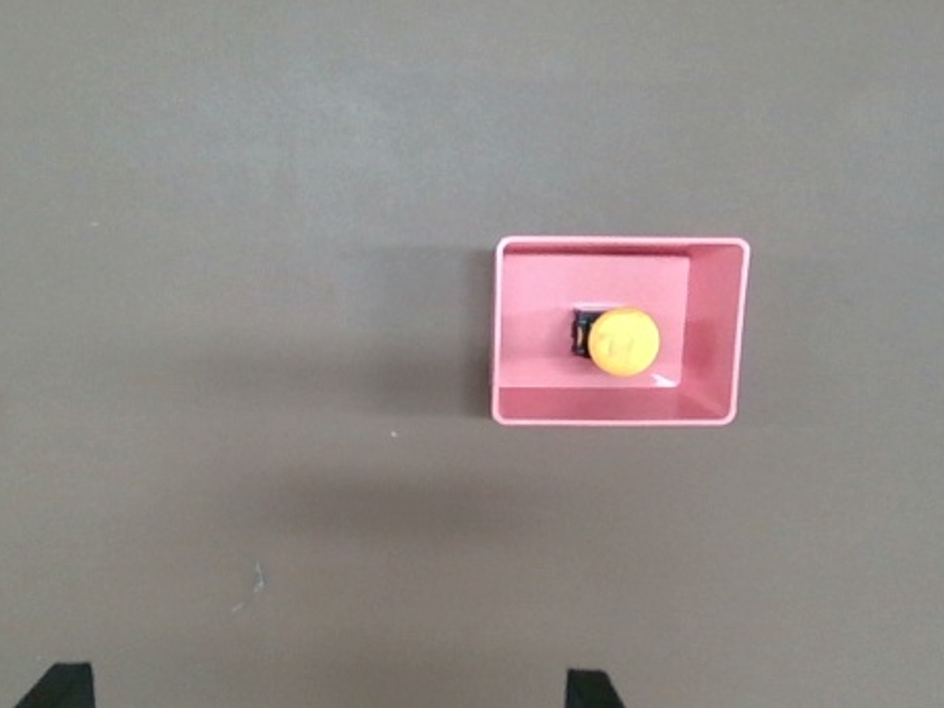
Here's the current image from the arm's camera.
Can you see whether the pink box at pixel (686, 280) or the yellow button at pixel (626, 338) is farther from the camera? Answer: pink box
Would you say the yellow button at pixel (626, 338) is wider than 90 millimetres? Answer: Nope.
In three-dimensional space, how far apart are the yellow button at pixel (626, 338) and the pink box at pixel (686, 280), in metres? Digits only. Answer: 0.107
